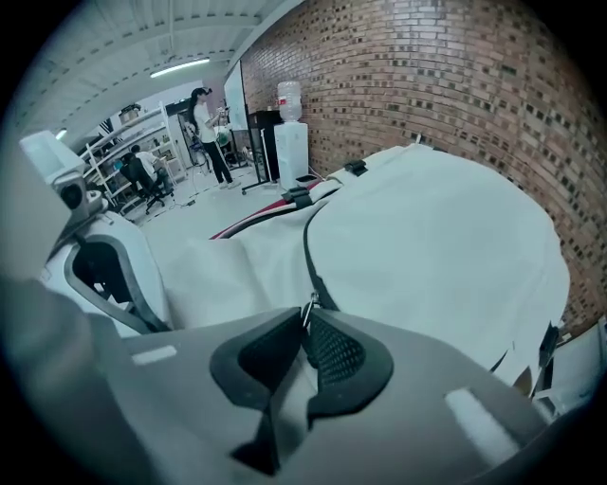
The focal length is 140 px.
### Compared to point 394,153, how much farther from the lens is point 354,129, in metres? Digits only.
0.87

### How far from the camera would you say point 268,123 is, in metres? Digits only.
1.49

### Depth reading at point 275,185, in metres? Digits only.
1.94

### How much farther away does point 246,148 sit than point 295,106, in metres? Digits only.
1.36

